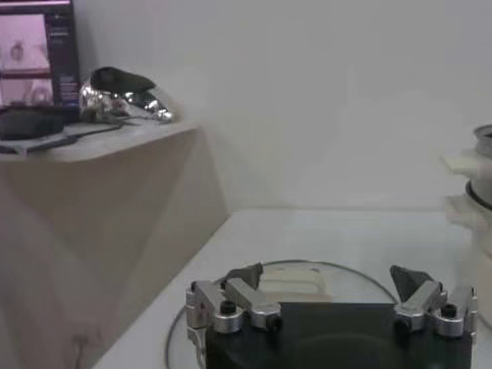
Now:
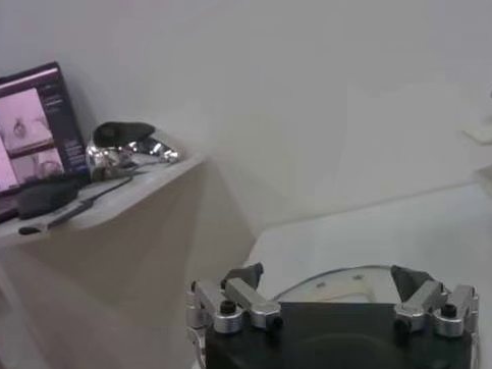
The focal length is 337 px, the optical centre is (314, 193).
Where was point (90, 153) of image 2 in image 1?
[84, 93]
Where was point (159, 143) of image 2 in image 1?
[156, 100]
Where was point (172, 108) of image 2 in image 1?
[177, 70]
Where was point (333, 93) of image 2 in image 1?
[335, 94]
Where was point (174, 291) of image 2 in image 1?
[137, 248]
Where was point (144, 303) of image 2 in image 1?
[103, 253]
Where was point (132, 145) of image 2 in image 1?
[129, 95]
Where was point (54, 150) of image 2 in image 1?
[48, 81]
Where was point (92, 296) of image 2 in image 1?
[52, 234]
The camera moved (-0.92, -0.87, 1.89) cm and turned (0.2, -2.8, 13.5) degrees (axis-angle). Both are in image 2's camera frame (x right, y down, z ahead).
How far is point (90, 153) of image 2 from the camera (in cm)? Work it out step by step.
Match in image 1: (84, 93)
Lens distortion: small
Corrected for the turn = (84, 93) rotated by (-0.2, 2.8, -13.5) degrees = (91, 150)
Parallax in y = 150 - 153 = -3 px, too small to triangulate
Depth by eye ≈ 69.2 cm
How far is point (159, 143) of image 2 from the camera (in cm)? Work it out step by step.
Match in image 1: (156, 100)
Lens distortion: small
Corrected for the turn = (156, 100) rotated by (-0.2, 2.8, -13.5) degrees = (159, 140)
Parallax in y = 140 - 143 = -3 px, too small to triangulate
Depth by eye ≈ 68.5 cm
